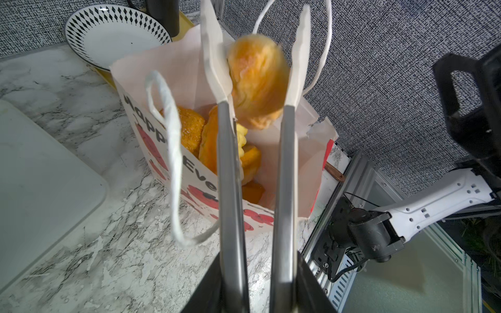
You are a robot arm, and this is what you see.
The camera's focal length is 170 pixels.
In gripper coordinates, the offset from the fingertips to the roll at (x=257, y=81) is 1 mm right, 79 mm up and 58 mm forward.
